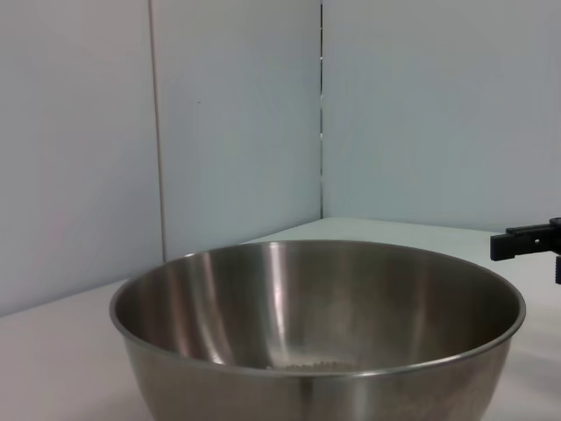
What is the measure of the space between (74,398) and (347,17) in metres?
0.754

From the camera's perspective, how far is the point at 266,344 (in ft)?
1.266

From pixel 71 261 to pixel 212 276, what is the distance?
277mm

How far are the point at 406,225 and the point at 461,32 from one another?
12.30 inches

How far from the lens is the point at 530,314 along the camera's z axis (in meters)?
0.499

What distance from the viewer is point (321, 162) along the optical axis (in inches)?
38.68

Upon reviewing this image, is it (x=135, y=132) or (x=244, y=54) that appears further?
(x=244, y=54)

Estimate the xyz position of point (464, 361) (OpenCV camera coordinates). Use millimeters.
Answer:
(74, 58, 209)

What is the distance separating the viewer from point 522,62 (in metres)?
0.765

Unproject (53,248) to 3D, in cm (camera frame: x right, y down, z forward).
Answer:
(-23.3, 3.8, 56.6)

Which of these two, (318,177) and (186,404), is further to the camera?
(318,177)

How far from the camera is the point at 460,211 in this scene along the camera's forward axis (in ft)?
2.811

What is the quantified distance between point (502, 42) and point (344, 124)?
0.281 metres

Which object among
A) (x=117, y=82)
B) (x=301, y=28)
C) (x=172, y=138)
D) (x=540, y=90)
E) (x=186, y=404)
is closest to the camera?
(x=186, y=404)

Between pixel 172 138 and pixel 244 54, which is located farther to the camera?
pixel 244 54

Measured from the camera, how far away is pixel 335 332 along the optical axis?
15.37 inches

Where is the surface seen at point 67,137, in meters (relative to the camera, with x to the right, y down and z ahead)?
(-0.217, -0.079, 0.565)

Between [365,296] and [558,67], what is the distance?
0.546 metres

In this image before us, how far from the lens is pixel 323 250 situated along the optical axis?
40.6 cm

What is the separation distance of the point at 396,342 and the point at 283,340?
0.264 feet

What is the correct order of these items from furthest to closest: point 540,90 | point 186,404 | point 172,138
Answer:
point 540,90 > point 172,138 > point 186,404

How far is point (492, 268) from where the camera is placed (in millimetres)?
646

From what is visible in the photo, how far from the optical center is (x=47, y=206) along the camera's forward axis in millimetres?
555
